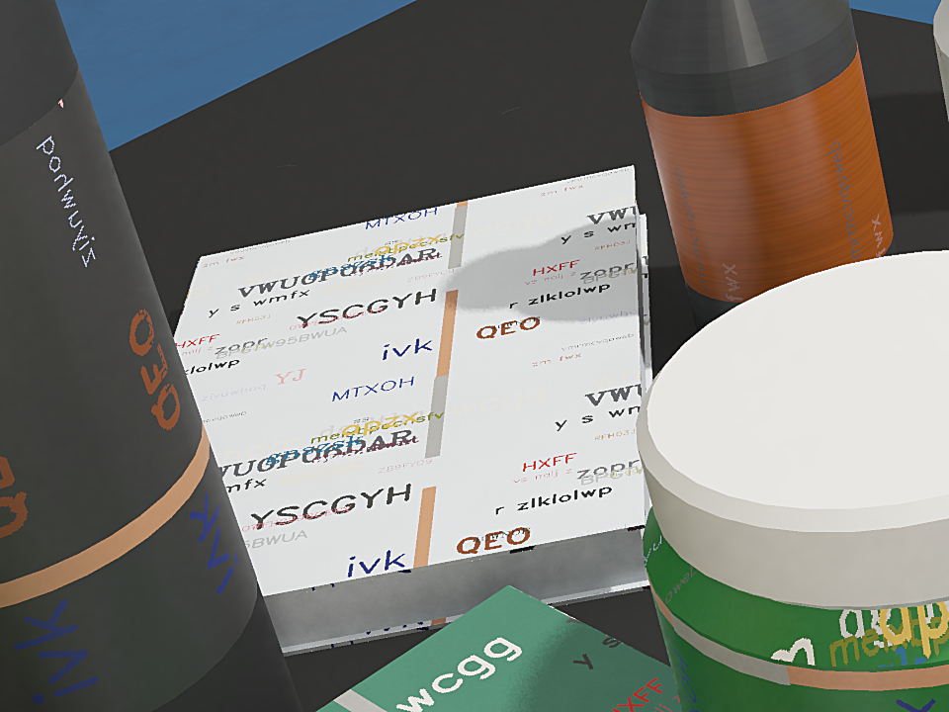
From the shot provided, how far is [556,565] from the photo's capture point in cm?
51.6

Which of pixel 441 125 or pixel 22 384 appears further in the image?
pixel 441 125

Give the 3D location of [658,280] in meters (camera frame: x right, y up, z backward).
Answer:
(0.048, 0.020, -0.640)

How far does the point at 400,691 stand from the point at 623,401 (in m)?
0.122

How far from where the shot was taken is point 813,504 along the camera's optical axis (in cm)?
29.8

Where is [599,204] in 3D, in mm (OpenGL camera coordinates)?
(33, 40, -652)

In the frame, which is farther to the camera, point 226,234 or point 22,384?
point 226,234

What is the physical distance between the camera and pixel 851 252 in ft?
1.901

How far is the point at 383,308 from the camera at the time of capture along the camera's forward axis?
0.629 metres

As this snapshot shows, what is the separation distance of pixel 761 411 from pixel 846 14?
264 mm

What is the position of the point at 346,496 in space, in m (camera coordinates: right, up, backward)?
(-0.029, -0.031, -0.549)

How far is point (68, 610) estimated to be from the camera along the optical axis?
0.434m

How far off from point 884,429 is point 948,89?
9.4 cm

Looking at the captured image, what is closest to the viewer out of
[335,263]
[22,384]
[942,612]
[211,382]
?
[942,612]

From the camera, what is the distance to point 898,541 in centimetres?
29.4

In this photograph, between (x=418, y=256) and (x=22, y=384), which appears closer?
(x=22, y=384)

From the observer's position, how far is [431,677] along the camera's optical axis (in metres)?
0.457

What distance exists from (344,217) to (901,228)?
177mm

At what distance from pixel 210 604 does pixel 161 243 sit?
0.996 feet

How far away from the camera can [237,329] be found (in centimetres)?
63.9

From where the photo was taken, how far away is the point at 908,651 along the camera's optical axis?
299 mm

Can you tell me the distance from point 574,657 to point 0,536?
0.107 m

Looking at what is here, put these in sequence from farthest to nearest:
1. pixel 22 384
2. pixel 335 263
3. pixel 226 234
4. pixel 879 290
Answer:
pixel 226 234, pixel 335 263, pixel 22 384, pixel 879 290
